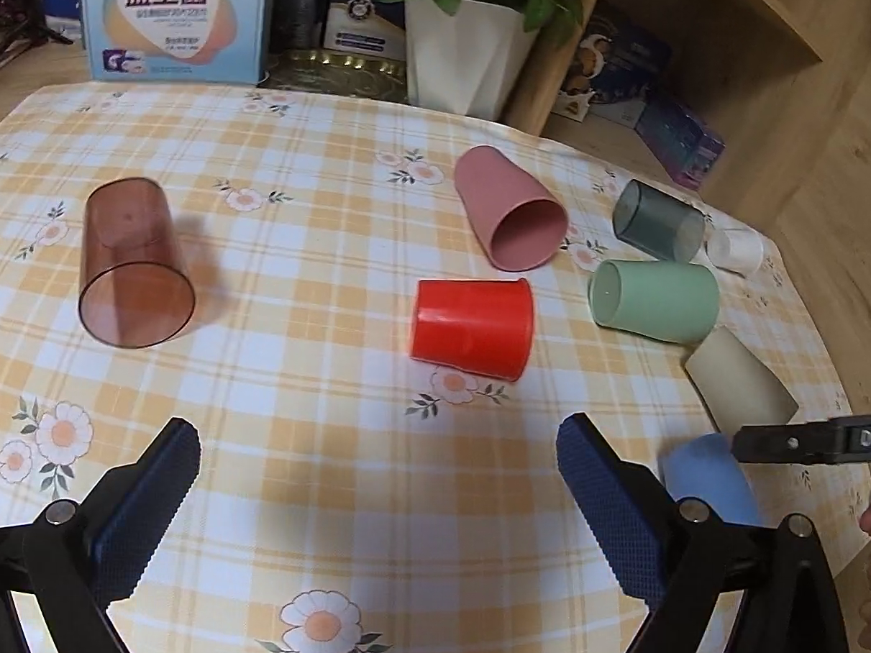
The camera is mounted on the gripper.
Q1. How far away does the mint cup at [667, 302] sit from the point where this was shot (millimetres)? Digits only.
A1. 297

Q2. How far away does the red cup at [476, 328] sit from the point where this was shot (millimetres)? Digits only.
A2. 245

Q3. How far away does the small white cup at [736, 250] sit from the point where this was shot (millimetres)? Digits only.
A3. 422

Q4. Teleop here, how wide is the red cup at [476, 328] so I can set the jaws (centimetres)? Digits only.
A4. 6.9

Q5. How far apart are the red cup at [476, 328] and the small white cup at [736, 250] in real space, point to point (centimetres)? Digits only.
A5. 44.4

